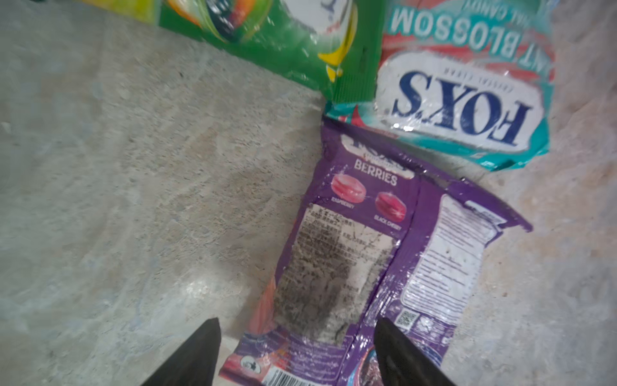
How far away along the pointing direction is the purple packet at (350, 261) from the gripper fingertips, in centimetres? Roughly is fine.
2 cm
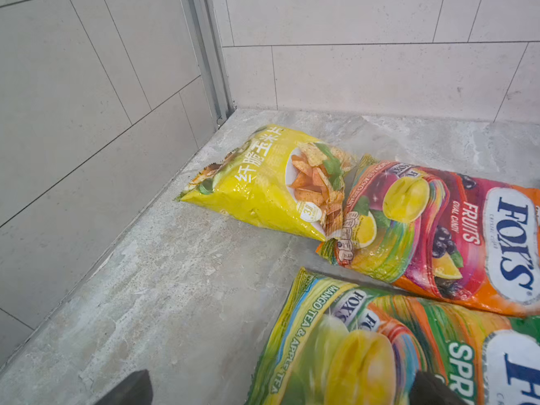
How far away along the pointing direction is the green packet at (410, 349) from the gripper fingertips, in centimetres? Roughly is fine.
4 cm
